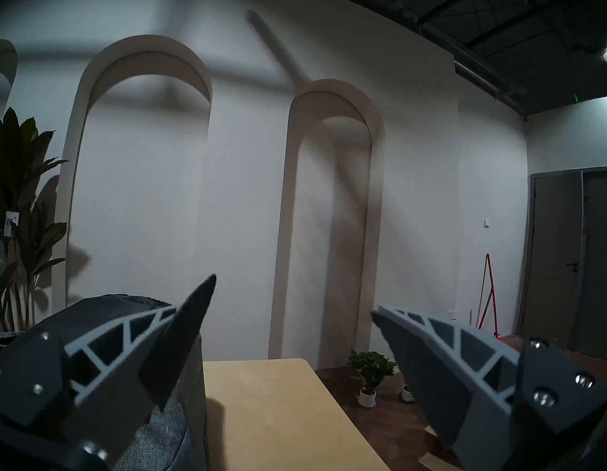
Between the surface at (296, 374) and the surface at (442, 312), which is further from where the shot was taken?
surface at (442, 312)

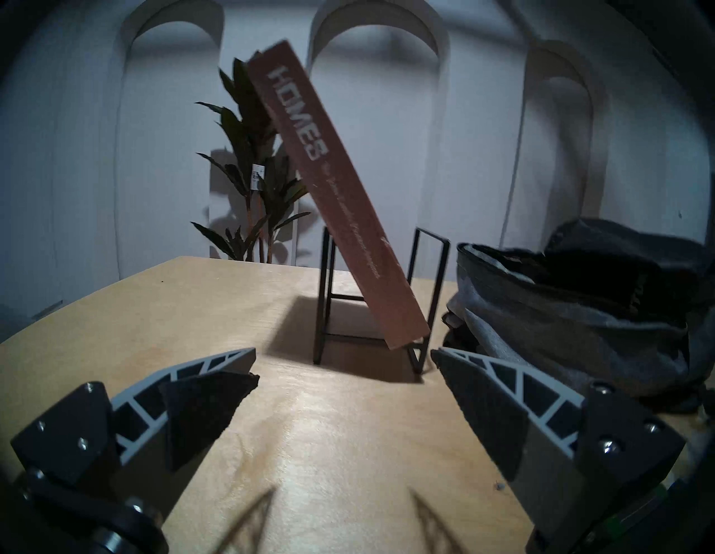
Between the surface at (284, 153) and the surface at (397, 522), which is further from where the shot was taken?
surface at (284, 153)

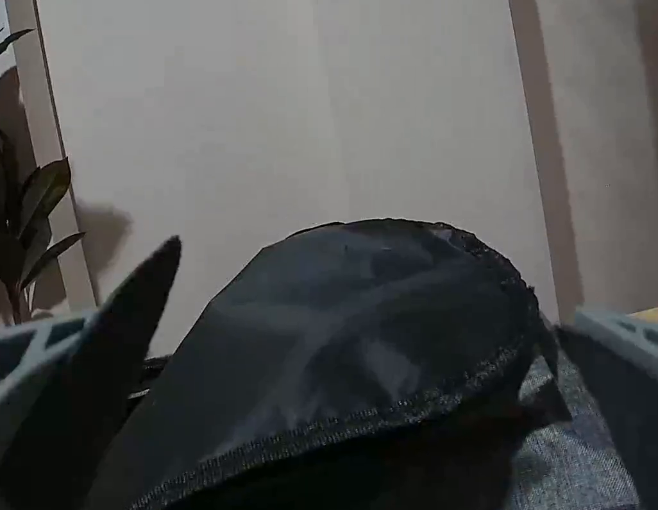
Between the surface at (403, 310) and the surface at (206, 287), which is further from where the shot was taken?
surface at (206, 287)

